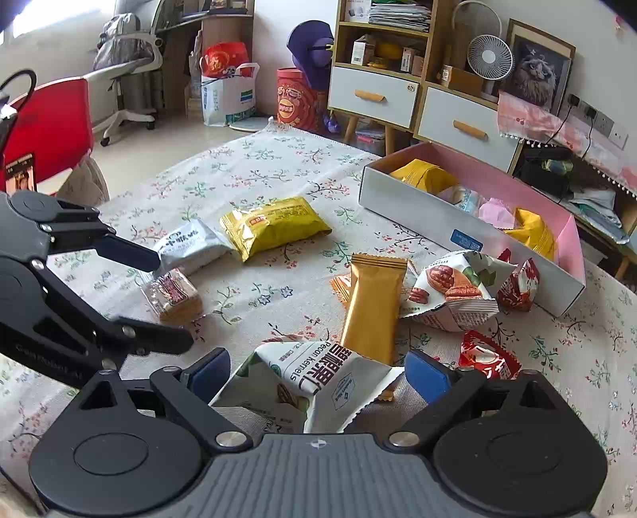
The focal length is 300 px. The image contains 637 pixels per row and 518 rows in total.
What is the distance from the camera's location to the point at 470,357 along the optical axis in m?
0.160

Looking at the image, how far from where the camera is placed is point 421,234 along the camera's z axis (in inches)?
11.17

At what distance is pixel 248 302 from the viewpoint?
213 millimetres

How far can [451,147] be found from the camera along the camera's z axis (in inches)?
35.73

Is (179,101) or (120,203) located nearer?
(120,203)

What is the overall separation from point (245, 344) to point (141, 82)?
2.362 meters

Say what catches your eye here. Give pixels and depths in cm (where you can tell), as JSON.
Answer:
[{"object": "white pecan packet", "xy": [319, 379], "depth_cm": 11.7}, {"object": "cracker packet", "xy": [171, 295], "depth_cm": 18.3}, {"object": "red chair", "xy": [48, 120]}]

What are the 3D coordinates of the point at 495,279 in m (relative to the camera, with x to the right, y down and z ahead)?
(0.127, -0.002, 0.187)

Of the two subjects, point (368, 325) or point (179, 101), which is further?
point (179, 101)

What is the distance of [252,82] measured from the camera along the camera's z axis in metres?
1.343

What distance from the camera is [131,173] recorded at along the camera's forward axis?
42.77 inches

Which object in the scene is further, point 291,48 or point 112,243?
point 291,48

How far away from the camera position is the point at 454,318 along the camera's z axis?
0.178 metres

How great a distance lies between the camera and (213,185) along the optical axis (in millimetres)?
333

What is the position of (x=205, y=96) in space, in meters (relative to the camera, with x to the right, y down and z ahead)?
(-0.649, -1.050, 1.349)

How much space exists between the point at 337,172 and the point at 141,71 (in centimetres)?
183.1

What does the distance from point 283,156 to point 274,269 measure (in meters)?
0.239

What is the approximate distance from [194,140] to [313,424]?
5.213 feet
